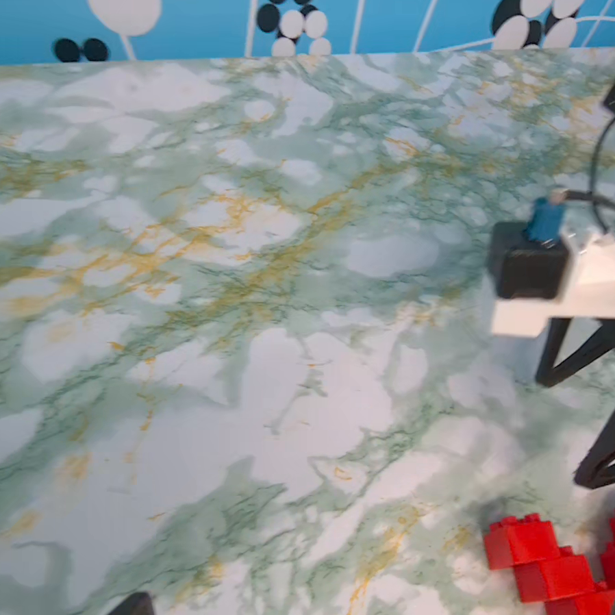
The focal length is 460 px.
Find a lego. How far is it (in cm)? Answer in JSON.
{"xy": [522, 542], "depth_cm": 26.6}
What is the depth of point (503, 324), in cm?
22.8
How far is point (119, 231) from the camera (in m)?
0.325
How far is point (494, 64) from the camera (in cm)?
56.4
